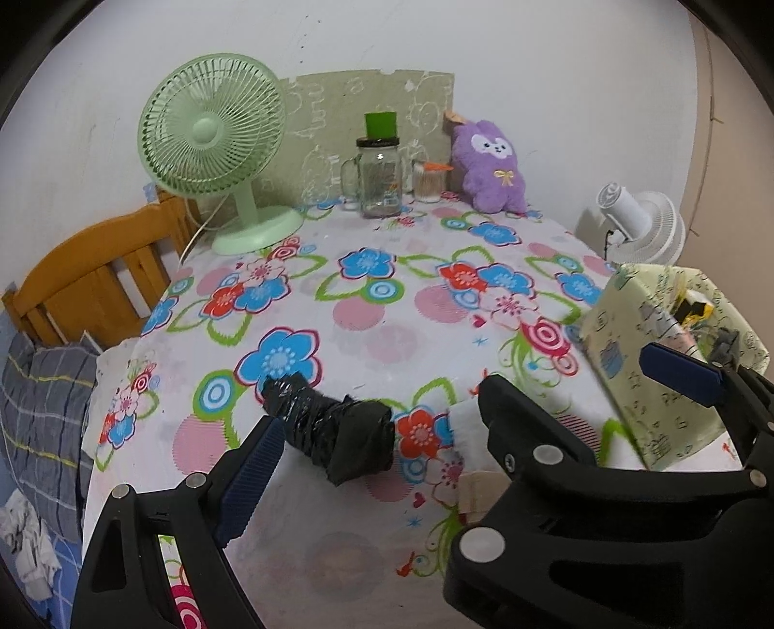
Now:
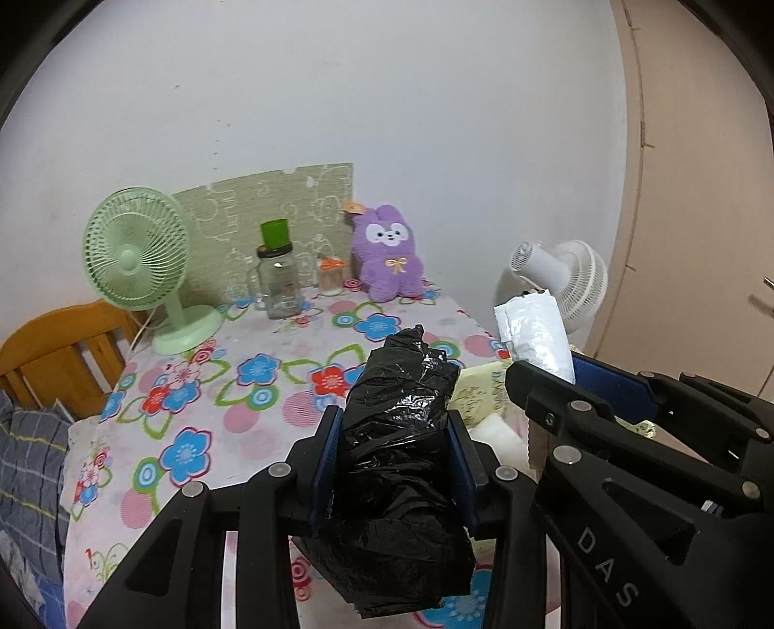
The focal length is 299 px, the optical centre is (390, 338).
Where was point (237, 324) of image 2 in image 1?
[322, 223]
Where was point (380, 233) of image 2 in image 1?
[486, 144]
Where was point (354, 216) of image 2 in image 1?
[456, 125]
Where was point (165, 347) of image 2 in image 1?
[231, 247]
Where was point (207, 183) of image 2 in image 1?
[291, 76]
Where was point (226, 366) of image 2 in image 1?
[321, 260]
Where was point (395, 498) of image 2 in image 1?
moved
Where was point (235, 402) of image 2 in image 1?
[345, 296]
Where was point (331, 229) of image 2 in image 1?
[428, 136]
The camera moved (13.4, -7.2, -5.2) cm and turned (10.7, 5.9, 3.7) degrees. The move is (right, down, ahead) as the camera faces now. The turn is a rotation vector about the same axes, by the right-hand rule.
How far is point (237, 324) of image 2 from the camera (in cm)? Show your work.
In image 1: (322, 223)
Lens distortion: too large to triangulate
Estimated depth ≈ 54.9 cm
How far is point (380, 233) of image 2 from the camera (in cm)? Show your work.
In image 1: (486, 144)
Lens distortion: too large to triangulate
Estimated depth ≈ 59.7 cm
